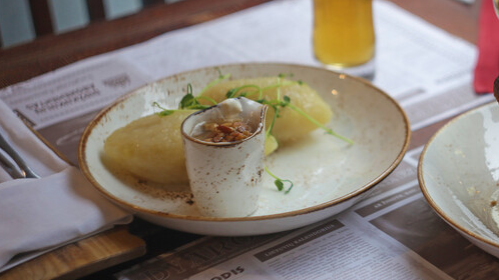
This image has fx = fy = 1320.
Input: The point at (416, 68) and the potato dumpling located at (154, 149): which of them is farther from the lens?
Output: The point at (416, 68).
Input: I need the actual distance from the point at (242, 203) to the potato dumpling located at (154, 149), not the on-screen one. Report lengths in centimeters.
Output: 9 centimeters
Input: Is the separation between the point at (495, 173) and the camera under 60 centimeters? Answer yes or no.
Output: No.
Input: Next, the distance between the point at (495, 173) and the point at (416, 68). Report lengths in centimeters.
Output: My estimate is 23 centimeters.
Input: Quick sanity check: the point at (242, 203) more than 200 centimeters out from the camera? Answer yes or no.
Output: No.
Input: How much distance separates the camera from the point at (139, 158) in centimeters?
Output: The camera is 103 centimeters from the point at (139, 158).
